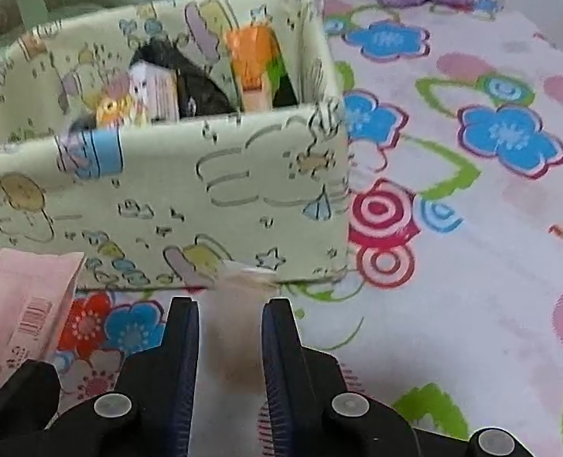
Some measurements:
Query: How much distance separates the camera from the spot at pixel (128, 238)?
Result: About 20.2 cm
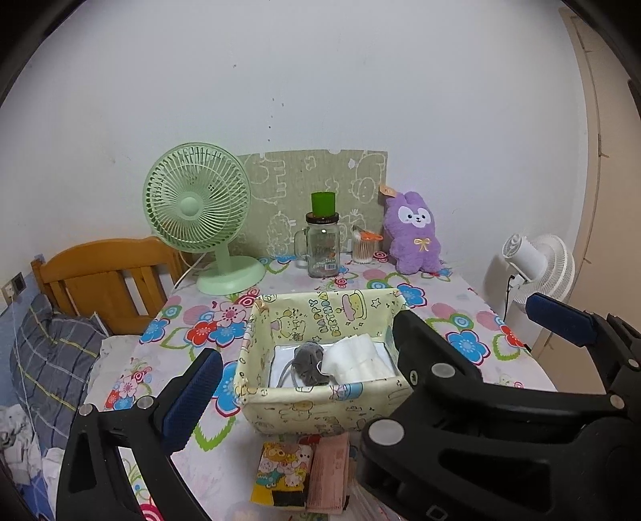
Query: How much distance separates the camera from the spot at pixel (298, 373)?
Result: About 29.5 cm
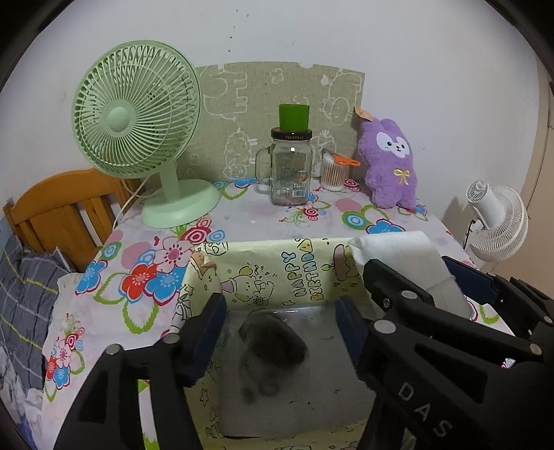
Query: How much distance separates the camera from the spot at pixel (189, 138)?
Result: About 25.8 cm
